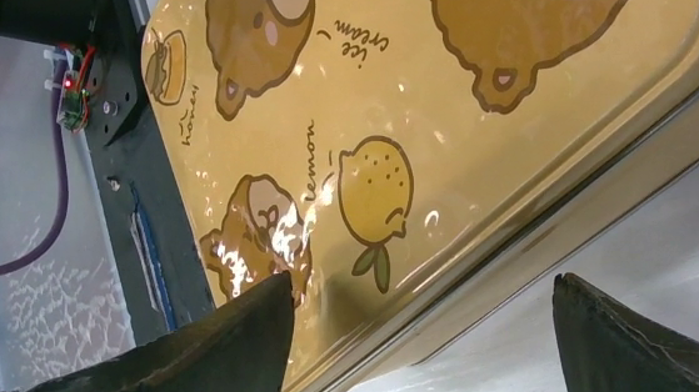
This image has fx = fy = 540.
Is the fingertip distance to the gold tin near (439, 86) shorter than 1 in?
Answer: No
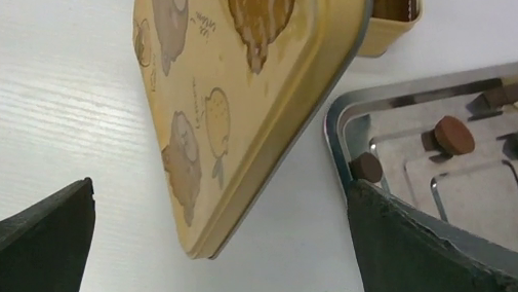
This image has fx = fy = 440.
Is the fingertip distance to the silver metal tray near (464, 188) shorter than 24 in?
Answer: Yes
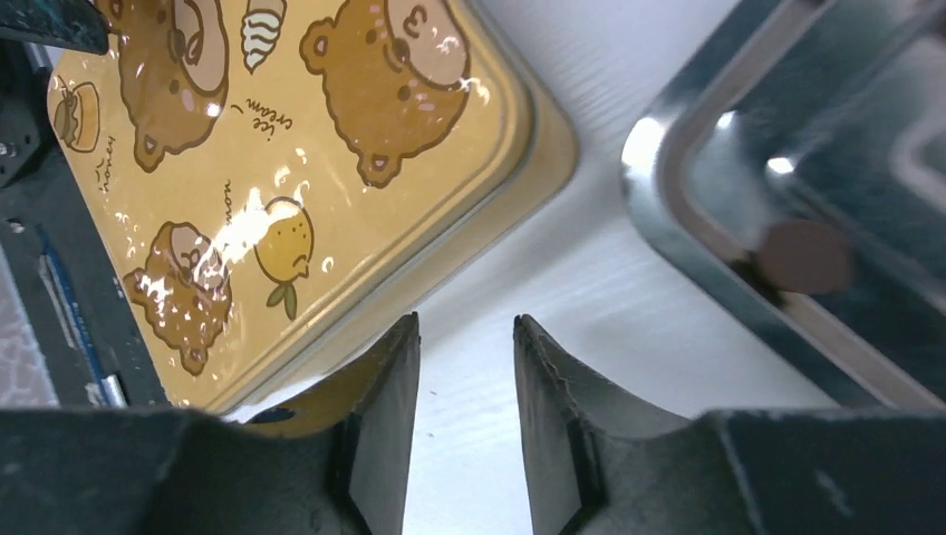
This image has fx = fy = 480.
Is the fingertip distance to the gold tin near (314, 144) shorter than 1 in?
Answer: No
